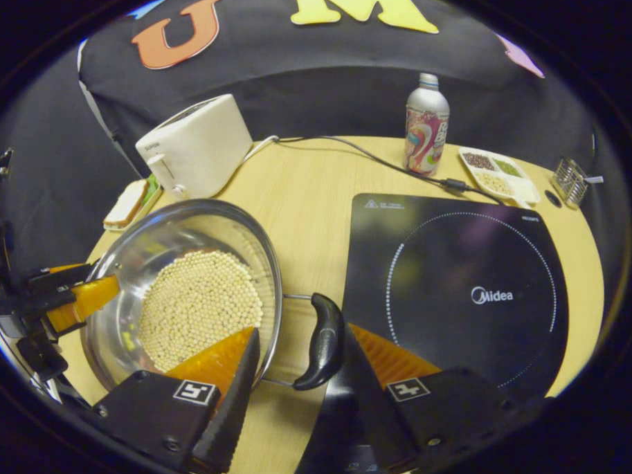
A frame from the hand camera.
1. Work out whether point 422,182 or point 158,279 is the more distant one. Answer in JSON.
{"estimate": "point 422,182"}
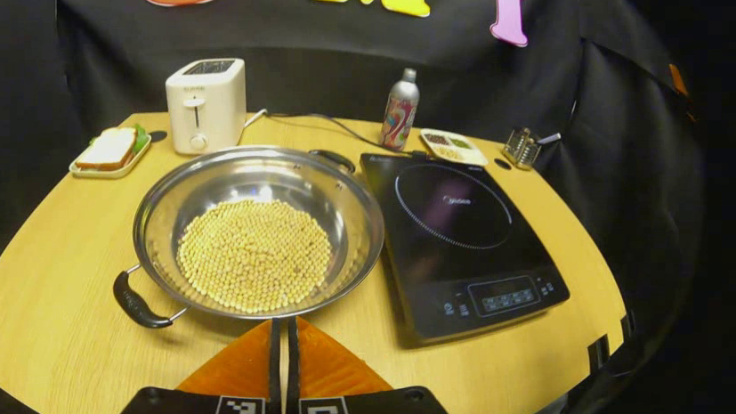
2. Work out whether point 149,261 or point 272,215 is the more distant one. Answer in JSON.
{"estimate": "point 272,215"}
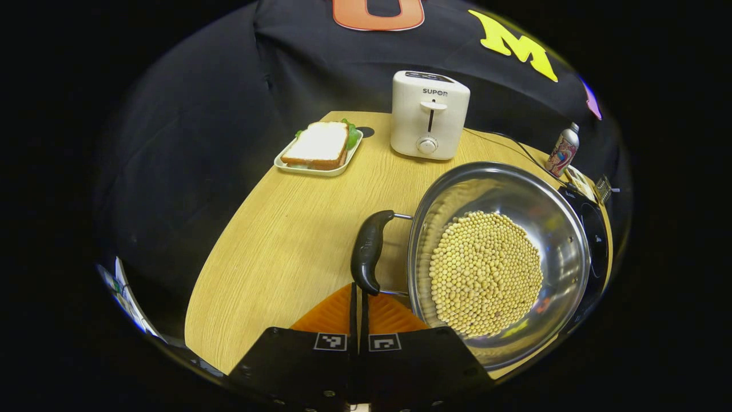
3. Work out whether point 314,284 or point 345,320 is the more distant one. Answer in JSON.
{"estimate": "point 314,284"}
